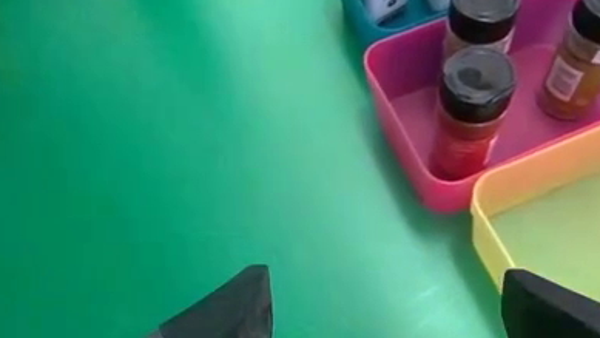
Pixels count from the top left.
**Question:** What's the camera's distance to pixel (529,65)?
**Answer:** 16.3 in

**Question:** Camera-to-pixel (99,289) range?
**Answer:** 15.1 in

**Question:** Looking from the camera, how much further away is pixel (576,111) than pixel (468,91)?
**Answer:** 3.2 in

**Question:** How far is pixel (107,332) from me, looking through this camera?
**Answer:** 14.4 in

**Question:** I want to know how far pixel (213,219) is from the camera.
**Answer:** 15.6 in

